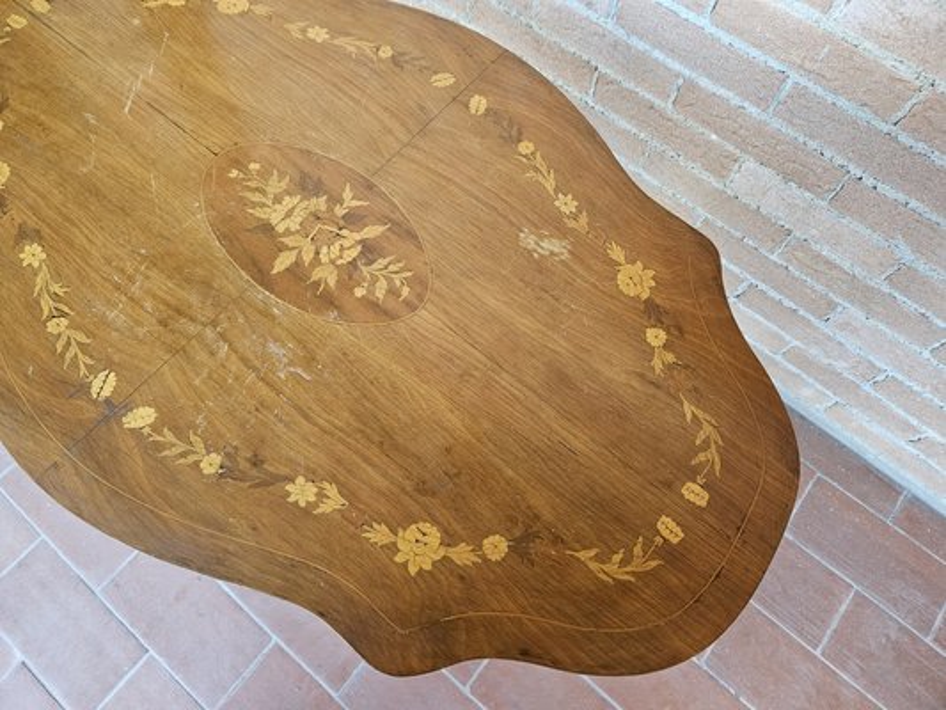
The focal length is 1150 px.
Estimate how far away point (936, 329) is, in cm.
153.9
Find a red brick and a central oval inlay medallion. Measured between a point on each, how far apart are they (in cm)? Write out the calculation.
Red brick: pixel (758, 139), depth ≈ 151.6 cm
Central oval inlay medallion: pixel (316, 233), depth ≈ 129.7 cm
Difference in the image plane ≈ 57.2 cm
Depth difference = 151.6 - 129.7 = 21.9 cm
Total distance = √(difference in the image plane² + depth difference²) = √(57.2² + 21.9²) = 61.2 cm
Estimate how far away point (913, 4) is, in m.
1.279
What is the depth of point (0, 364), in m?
1.208
